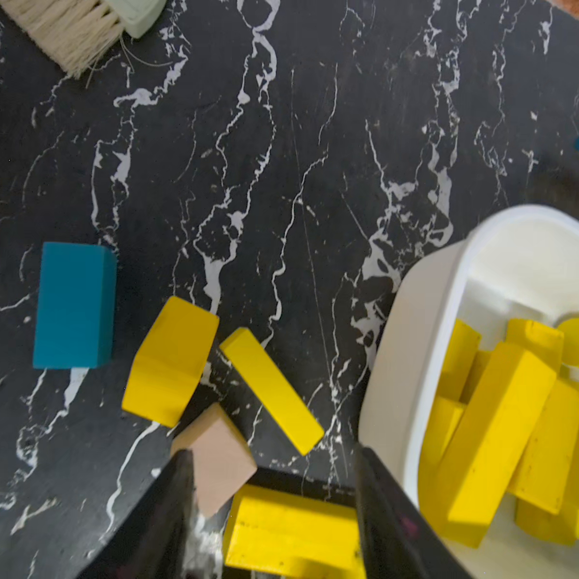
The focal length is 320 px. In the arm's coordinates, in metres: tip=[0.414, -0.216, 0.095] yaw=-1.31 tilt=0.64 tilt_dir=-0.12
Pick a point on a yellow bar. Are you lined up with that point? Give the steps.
Yellow bar: at (242, 348)
Going straight down, the gripper lands at: (236, 400)
Error right in the picture: about -0.001 m
Error up in the picture: about 0.028 m
Picture right, in the arm's axes = (cos(yaw), sin(yaw)) = (cos(-1.31), sin(-1.31)) = (0.258, -0.966)
Picture up, in the arm's axes = (-sin(yaw), cos(yaw)) = (0.966, 0.258)
Move = error right * picture right + error up * picture up = -0.001 * (0.258, -0.966) + 0.028 * (0.966, 0.258) = (0.027, 0.008) m
Target = tip + move = (0.414, -0.216) + (0.027, 0.008) = (0.441, -0.208) m
Distance to move = sqrt(0.027^2 + 0.008^2) = 0.028 m
Lined up (within 0.02 m)? 0.028 >= 0.02, so no
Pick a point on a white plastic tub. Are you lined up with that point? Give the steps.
White plastic tub: at (535, 268)
Going straight down, the gripper lands at: (236, 400)
Error right in the picture: about 0.159 m
Error up in the picture: about 0.066 m
Picture right, in the arm's axes = (cos(yaw), sin(yaw)) = (cos(-1.31), sin(-1.31)) = (0.258, -0.966)
Picture up, in the arm's axes = (-sin(yaw), cos(yaw)) = (0.966, 0.258)
Move = error right * picture right + error up * picture up = 0.159 * (0.258, -0.966) + 0.066 * (0.966, 0.258) = (0.105, -0.137) m
Target = tip + move = (0.414, -0.216) + (0.105, -0.137) = (0.519, -0.353) m
Distance to move = sqrt(0.105^2 + (-0.137)^2) = 0.173 m
Lined up (within 0.02 m)? 0.173 >= 0.02, so no
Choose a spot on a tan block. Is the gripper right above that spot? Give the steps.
Tan block: at (223, 461)
Going straight down, the gripper lands at: (236, 400)
Error right in the picture: about -0.010 m
Error up in the picture: about -0.017 m
Picture right, in the arm's axes = (cos(yaw), sin(yaw)) = (cos(-1.31), sin(-1.31)) = (0.258, -0.966)
Picture up, in the arm's axes = (-sin(yaw), cos(yaw)) = (0.966, 0.258)
Move = error right * picture right + error up * picture up = -0.010 * (0.258, -0.966) + (-0.017) * (0.966, 0.258) = (-0.019, 0.005) m
Target = tip + move = (0.414, -0.216) + (-0.019, 0.005) = (0.395, -0.211) m
Distance to move = sqrt((-0.019)^2 + 0.005^2) = 0.01965 m
Lined up (within 0.02 m)? 0.01965 < 0.02, so yes
